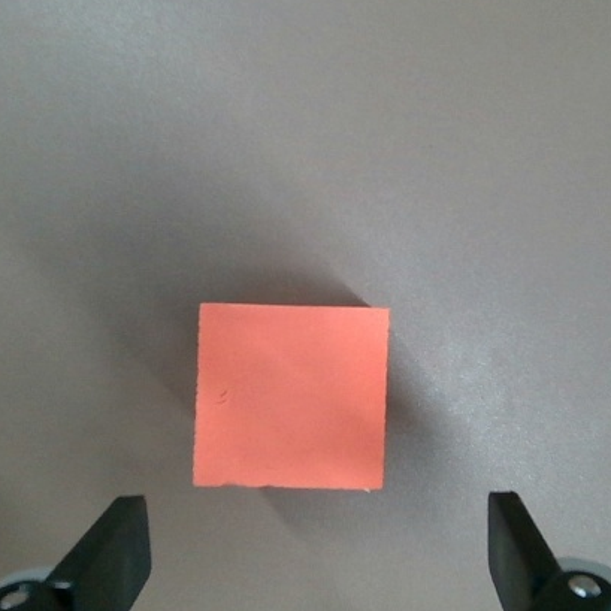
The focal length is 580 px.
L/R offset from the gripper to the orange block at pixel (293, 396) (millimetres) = left: 9
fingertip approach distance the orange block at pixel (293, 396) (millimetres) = 25
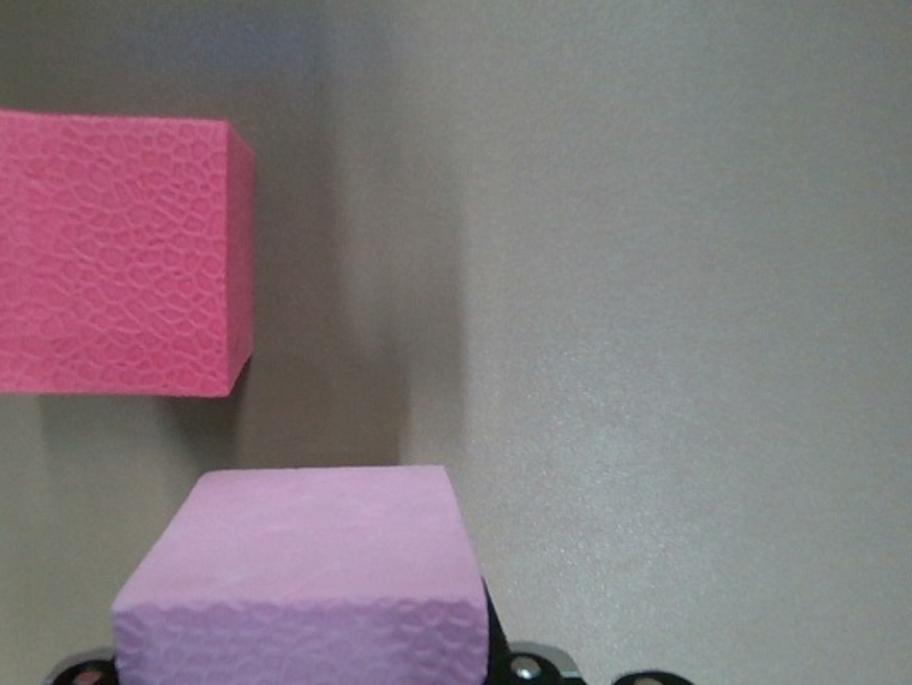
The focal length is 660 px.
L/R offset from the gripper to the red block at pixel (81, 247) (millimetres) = left: 50
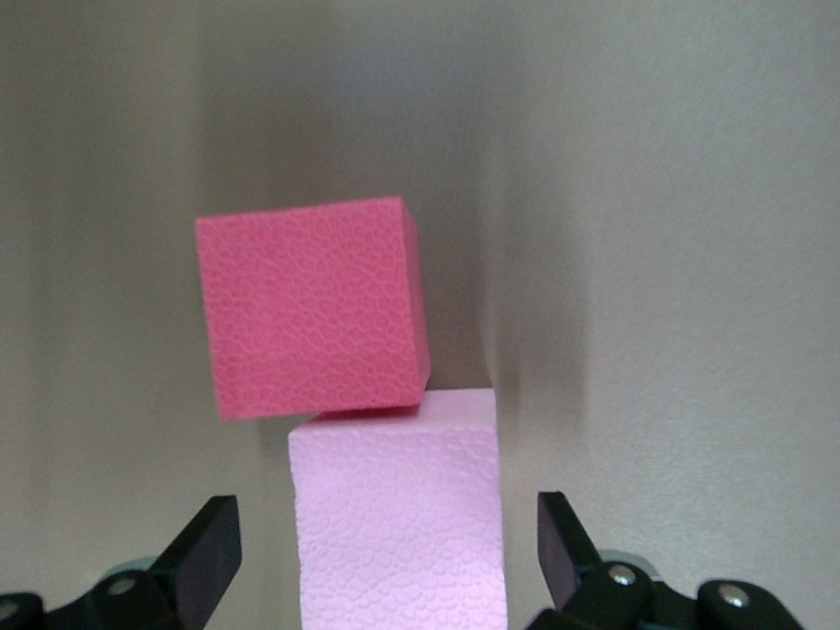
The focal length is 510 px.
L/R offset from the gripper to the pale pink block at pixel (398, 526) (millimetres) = right: 4
